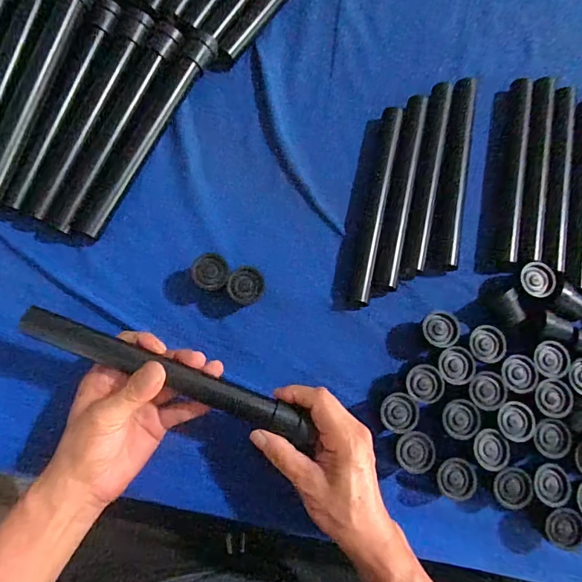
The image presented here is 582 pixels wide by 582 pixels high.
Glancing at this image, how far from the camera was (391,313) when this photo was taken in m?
0.429

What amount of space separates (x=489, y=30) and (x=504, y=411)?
44.1 cm

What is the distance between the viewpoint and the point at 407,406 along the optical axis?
1.279 ft

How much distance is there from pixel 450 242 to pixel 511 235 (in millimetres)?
65

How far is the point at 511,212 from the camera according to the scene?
1.478 ft

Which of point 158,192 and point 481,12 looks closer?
point 158,192

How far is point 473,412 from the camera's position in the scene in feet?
1.272

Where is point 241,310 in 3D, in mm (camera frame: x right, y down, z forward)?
(-50, 19, 424)

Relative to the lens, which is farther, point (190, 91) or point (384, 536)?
point (190, 91)

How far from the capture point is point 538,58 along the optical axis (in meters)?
0.506

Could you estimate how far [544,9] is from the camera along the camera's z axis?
521mm

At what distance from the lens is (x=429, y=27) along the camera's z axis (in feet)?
1.681

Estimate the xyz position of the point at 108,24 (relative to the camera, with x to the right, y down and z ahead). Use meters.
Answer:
(-0.193, -0.282, 0.453)

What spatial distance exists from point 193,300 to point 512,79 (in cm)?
44.1

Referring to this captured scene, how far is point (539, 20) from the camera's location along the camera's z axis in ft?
1.705

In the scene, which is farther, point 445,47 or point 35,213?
point 445,47

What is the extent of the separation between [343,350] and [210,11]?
1.314 ft

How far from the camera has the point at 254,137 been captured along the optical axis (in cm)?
46.5

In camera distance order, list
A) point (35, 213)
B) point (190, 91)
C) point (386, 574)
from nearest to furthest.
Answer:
point (386, 574), point (35, 213), point (190, 91)

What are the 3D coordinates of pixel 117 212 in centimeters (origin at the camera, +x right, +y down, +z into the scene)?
(-17.5, -7.8, 42.6)

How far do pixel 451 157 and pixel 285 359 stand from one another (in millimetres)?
277

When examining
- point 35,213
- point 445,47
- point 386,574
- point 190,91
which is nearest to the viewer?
point 386,574

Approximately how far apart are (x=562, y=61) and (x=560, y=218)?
0.646 ft
